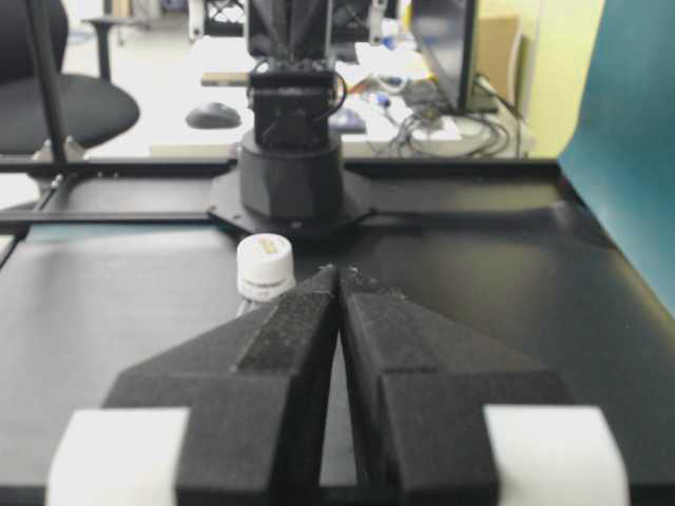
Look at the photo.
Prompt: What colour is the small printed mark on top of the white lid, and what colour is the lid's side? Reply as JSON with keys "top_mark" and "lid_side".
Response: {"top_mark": "gold", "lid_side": "white"}

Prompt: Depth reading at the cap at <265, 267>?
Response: about 368 millimeters

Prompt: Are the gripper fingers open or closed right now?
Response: The gripper is closed, with its two fingertips almost touching.

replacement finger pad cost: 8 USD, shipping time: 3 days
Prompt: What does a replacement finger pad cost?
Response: A replacement finger pad costs 8 USD.

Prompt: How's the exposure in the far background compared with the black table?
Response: Much brighter, nearly washed out

